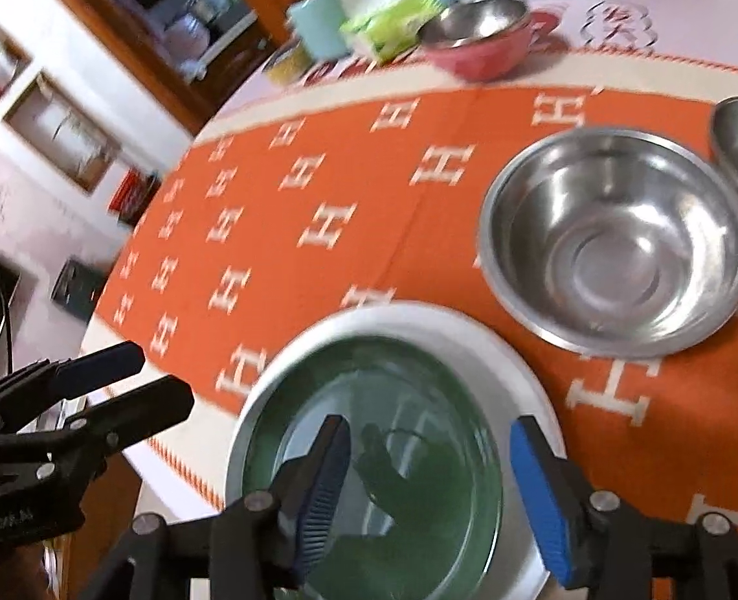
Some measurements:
camera to the green plate near (402, 381) distance pls
=> 205 mm
Out of the large steel bowl near (616, 245) and the pink bowl near (483, 37), which is closer in?
=> The large steel bowl
Along the viewing direction, how far away is the larger white plate near (480, 339)?
=> 207 mm
